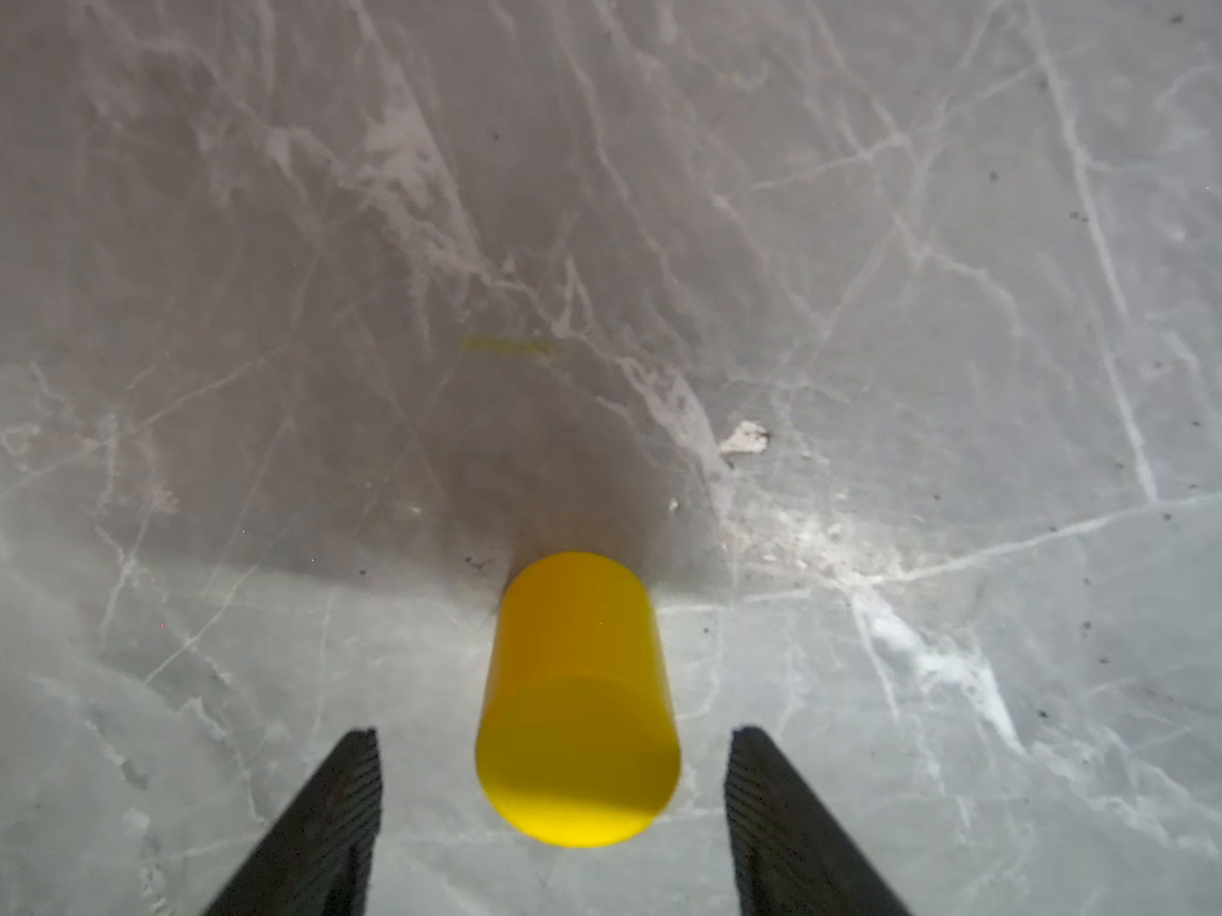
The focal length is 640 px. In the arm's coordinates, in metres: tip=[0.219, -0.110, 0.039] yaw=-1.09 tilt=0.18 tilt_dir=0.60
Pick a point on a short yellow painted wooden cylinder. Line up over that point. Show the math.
Short yellow painted wooden cylinder: pixel (578, 681)
Going straight down, the gripper lands at: (549, 773)
Gap right in the image ≈ 0.003 m
Gap up in the image ≈ 0.014 m
Image right, in the arm's axes = (cos(yaw), sin(yaw)) = (cos(-1.09), sin(-1.09)) = (0.462, -0.887)
Image up, in the arm's axes = (-sin(yaw), cos(yaw)) = (0.887, 0.462)
Move = gap right × image right + gap up × image up = 0.003 × (0.462, -0.887) + 0.014 × (0.887, 0.462) = (0.014, 0.004) m
New position = tip + move = (0.219, -0.110) + (0.014, 0.004) = (0.233, -0.106) m
Distance to move = √(0.014² + 0.004²) = 0.015 m
Lined up already (within 0.02 m)? 0.015 < 0.02, so yes
